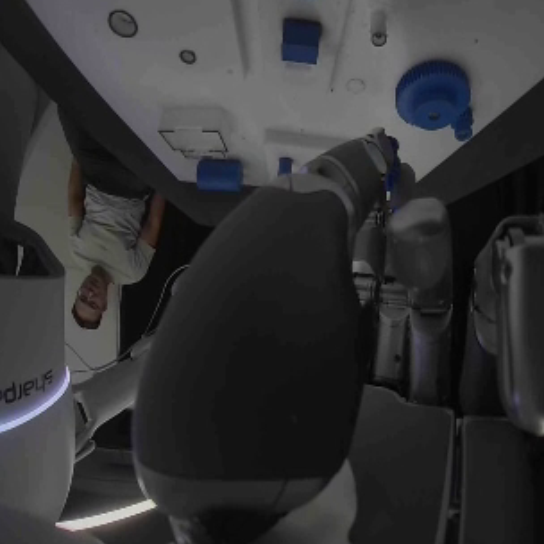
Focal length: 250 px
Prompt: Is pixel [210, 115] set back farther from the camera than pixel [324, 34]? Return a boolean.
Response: true

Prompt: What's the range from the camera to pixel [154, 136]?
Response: about 10.7 in

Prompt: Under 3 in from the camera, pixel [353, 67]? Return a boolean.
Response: false

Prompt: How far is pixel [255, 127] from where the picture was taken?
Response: about 9.3 in

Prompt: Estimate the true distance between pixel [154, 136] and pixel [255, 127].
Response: about 5.4 in

